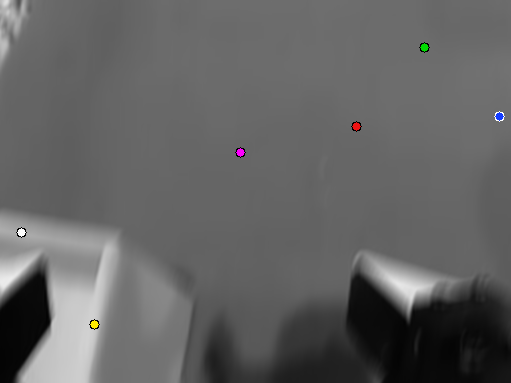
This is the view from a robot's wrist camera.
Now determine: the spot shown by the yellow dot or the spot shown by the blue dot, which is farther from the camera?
the spot shown by the blue dot
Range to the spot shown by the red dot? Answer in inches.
14.9 inches
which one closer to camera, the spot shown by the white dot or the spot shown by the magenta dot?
the spot shown by the white dot
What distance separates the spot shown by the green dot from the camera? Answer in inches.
15.8 inches
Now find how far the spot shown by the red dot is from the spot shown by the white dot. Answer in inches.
11.4 inches
